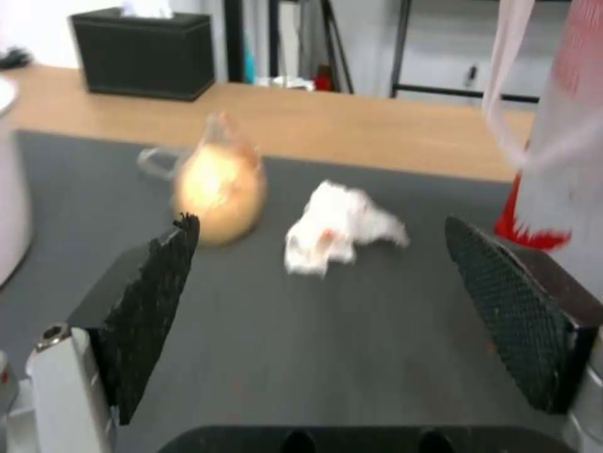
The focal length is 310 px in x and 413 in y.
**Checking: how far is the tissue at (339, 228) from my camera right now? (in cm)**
28.0 cm.

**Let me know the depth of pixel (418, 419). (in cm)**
18.2 cm.

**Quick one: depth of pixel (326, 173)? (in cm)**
38.0 cm.

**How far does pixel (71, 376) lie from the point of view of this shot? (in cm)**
6.4 cm.

